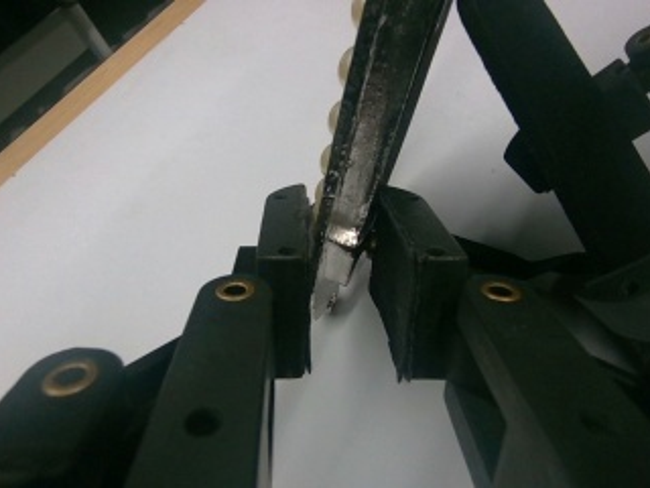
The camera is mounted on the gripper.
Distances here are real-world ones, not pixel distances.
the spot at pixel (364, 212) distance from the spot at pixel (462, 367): 4.0 centimetres
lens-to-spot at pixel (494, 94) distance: 23.6 centimetres
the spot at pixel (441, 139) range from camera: 22.7 centimetres
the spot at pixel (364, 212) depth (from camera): 10.3 centimetres
